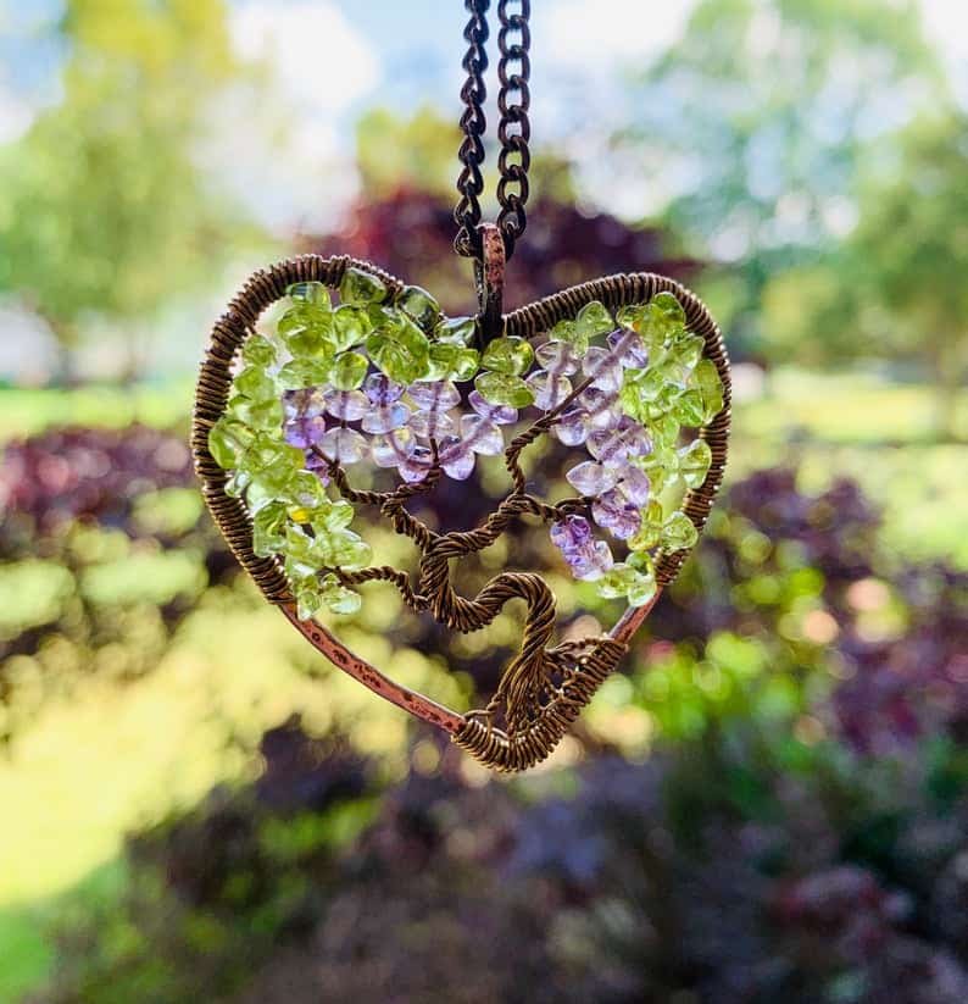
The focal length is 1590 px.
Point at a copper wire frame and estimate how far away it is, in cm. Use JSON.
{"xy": [539, 665], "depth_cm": 14.6}
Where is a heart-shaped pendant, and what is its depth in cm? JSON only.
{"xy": [438, 423], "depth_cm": 13.7}
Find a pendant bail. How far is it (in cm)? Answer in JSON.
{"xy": [490, 283], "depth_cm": 13.7}
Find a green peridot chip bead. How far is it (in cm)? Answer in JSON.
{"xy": [708, 388], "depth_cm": 14.2}
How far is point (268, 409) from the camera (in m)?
0.133
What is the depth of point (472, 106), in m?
0.134
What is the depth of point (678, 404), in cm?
14.0
